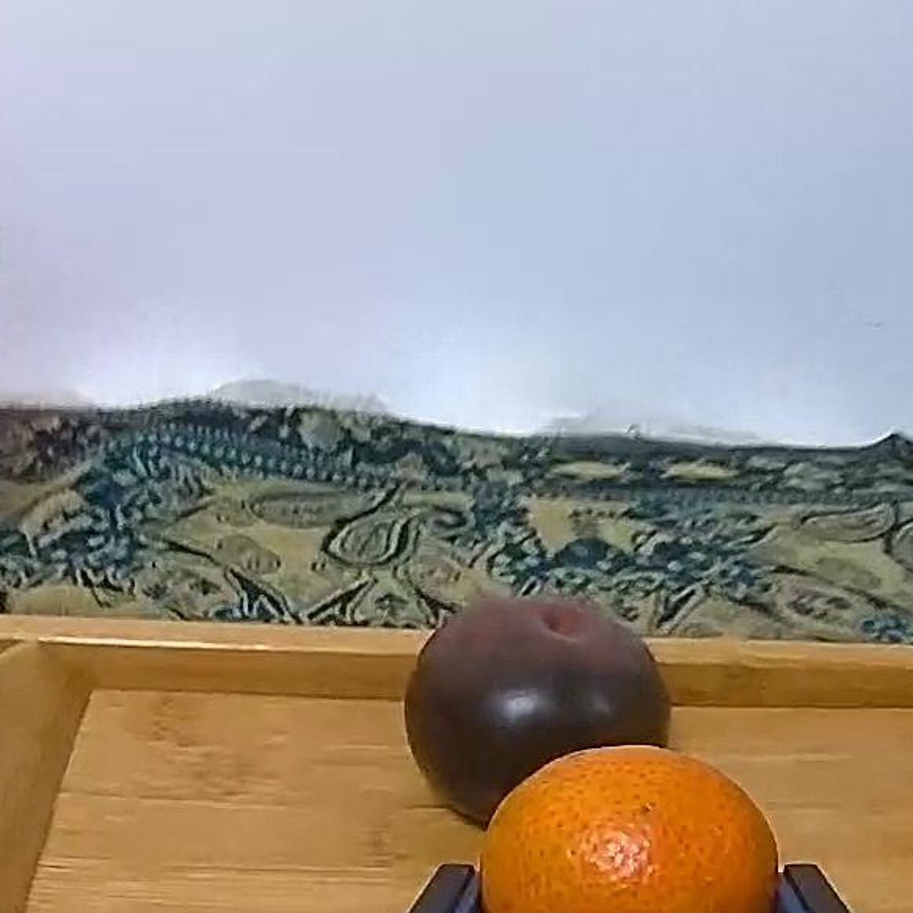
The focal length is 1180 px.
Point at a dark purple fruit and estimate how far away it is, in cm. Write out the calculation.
Pixel: (538, 698)
Edges: (408, 740), (643, 638)
Span in pixels = √((643 − 408)² + (740 − 638)²) = 256 px
True span ≈ 6.3 cm
Distance from the camera = focal length × true span ÷ span in pixels = 1180 × 6.3 ÷ 256 = 29.0 cm
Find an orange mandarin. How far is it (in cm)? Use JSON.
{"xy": [625, 901], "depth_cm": 13.1}
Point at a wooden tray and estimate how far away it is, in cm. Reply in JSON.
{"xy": [265, 778], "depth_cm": 28.8}
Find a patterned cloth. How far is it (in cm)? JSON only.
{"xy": [719, 518], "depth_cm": 48.6}
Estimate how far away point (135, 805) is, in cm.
27.1
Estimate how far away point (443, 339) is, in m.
0.593
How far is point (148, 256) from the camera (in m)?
0.541
